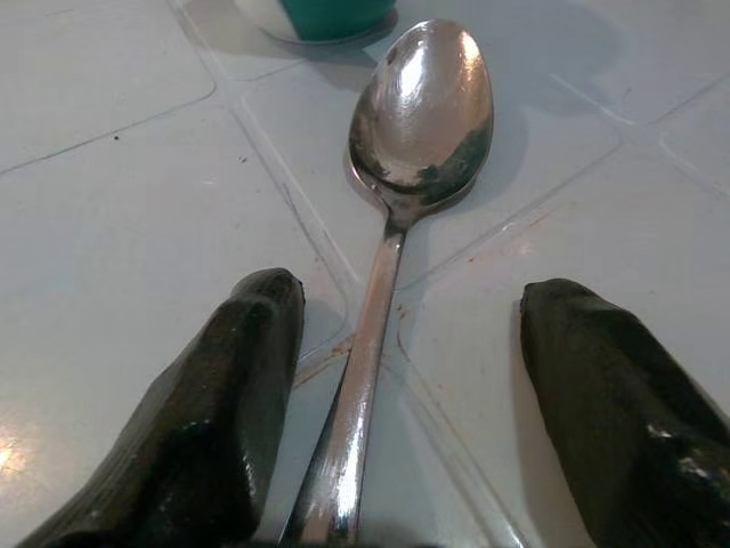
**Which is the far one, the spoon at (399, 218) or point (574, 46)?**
Point (574, 46).

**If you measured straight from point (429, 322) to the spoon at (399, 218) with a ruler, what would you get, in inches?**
1.1 in.

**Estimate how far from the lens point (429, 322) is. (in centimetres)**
10.4 cm.

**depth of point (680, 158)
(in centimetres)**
13.5 cm.

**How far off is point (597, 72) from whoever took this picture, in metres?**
0.161 m.

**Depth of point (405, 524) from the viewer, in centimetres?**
7.9 cm.

